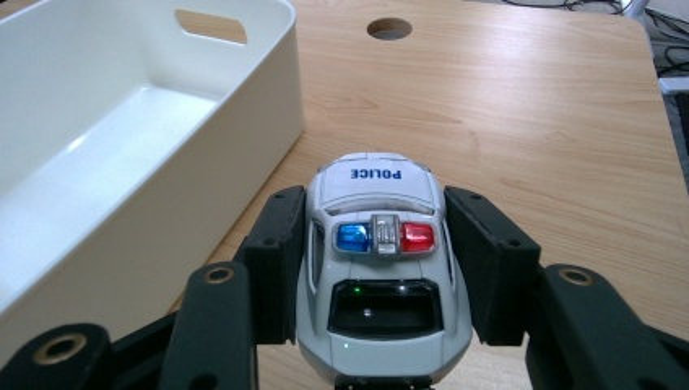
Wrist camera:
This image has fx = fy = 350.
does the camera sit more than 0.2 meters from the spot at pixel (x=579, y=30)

yes

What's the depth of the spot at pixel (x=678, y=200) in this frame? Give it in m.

0.230 meters

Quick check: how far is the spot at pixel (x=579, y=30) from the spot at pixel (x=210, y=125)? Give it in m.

0.389 meters

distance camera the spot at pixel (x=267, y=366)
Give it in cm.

18.4 centimeters

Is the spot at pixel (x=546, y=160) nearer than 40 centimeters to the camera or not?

yes

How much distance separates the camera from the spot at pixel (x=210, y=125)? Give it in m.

0.169 meters

